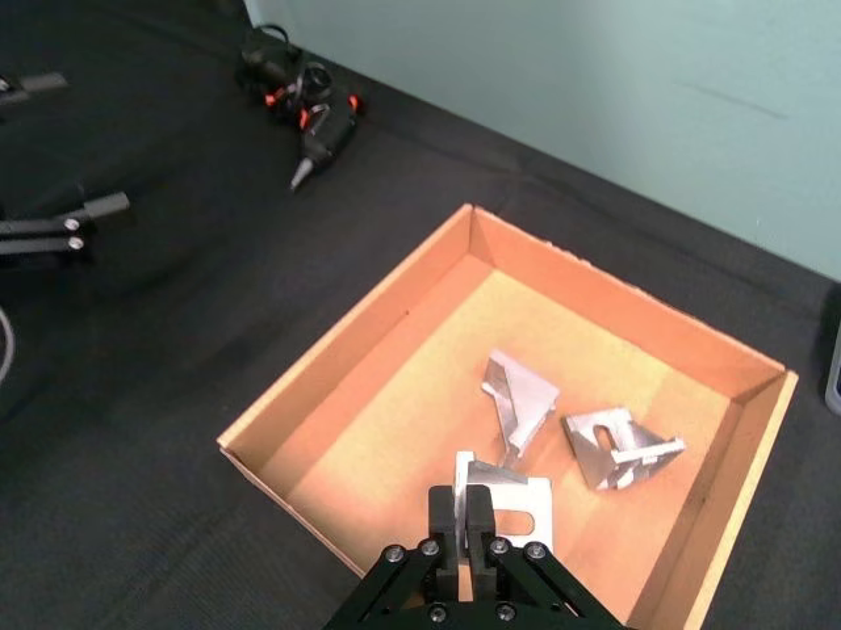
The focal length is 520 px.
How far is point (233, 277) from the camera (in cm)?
33.7
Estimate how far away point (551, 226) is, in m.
0.367
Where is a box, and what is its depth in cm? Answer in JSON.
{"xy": [348, 440], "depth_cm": 27.2}
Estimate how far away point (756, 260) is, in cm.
35.2
